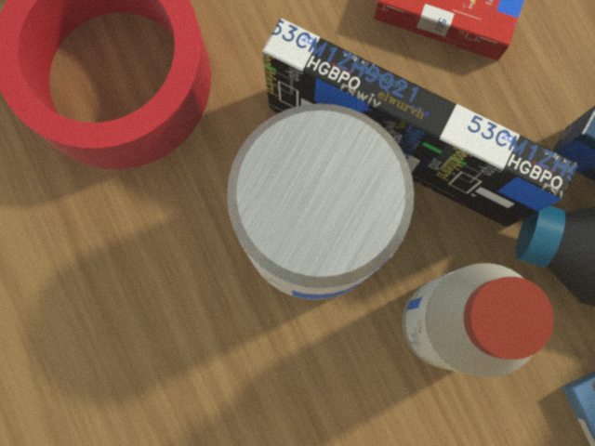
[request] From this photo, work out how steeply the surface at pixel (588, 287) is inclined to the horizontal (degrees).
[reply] About 64 degrees
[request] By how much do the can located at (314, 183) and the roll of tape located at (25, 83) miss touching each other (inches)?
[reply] About 2 inches
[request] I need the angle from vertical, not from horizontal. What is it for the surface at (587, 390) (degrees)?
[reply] About 90 degrees
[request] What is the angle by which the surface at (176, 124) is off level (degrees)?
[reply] About 90 degrees
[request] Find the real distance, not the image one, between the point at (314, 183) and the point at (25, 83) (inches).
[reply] About 6 inches
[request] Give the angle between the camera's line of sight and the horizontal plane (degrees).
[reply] About 82 degrees
